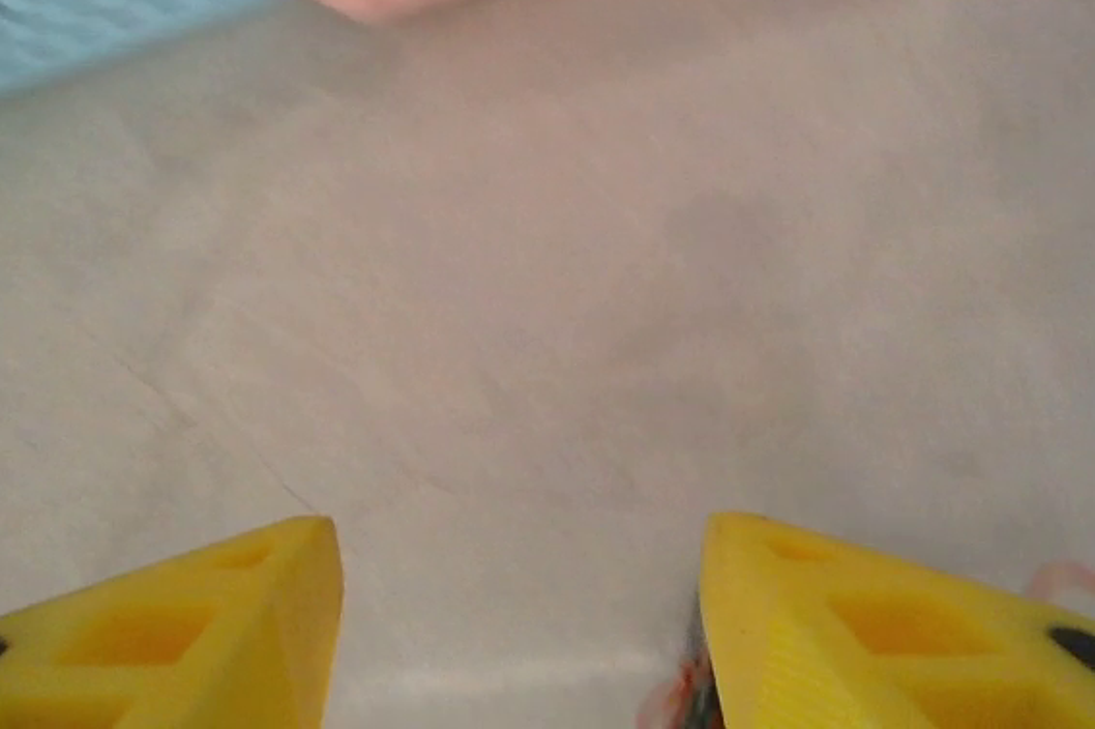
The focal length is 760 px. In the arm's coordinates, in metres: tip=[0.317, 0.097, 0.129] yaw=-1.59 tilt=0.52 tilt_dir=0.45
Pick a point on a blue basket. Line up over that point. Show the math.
Blue basket: at (26, 18)
Going straight down, the gripper lands at: (622, 397)
Error right in the picture ≈ -0.151 m
Error up in the picture ≈ 0.102 m
Picture right, in the arm's axes = (cos(yaw), sin(yaw)) = (cos(-1.59), sin(-1.59)) = (-0.019, -1.000)
Picture up, in the arm's axes = (-sin(yaw), cos(yaw)) = (1.000, -0.019)
Move = error right × picture right + error up × picture up = -0.151 × (-0.019, -1.000) + 0.102 × (1.000, -0.019) = (0.105, 0.149) m
Goal = tip + move = (0.317, 0.097) + (0.105, 0.149) = (0.422, 0.246) m
Distance to move = √(0.105² + 0.149²) = 0.182 m
Lined up to begin with (within 0.02 m)? 0.182 ≥ 0.02, so no
